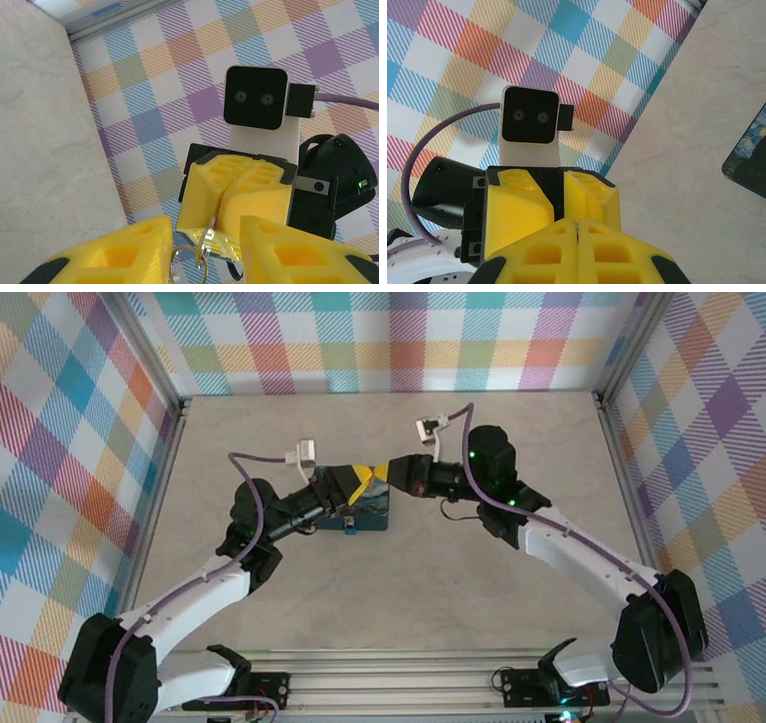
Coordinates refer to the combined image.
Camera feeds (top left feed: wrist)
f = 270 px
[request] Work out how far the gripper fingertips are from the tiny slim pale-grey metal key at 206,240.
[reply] 0.5 cm
